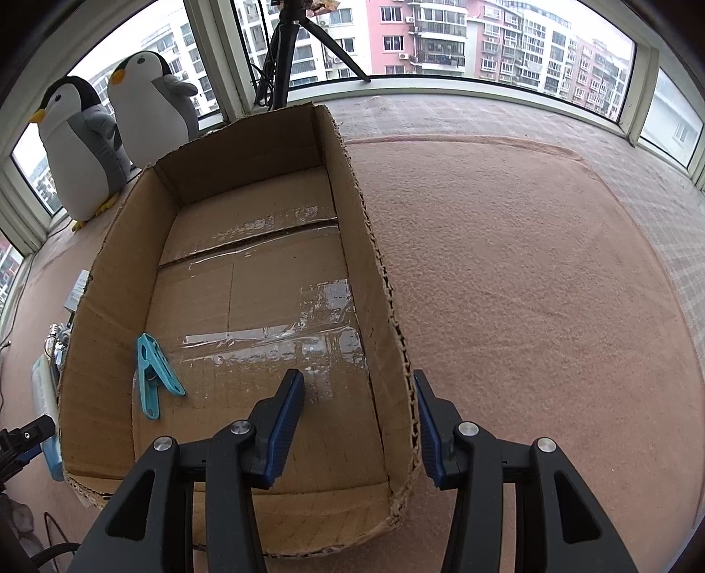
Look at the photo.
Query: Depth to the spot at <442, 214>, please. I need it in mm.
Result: About 180mm
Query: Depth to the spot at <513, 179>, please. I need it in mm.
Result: About 199mm
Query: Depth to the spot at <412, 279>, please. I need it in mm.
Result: About 155mm
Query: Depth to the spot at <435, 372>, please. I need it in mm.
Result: About 128mm
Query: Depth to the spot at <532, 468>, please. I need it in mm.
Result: About 54mm
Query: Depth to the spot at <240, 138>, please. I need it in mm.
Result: About 181mm
